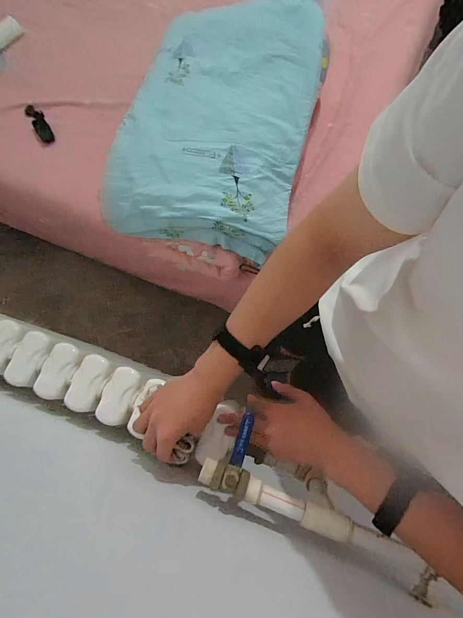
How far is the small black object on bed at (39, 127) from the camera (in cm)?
120.7
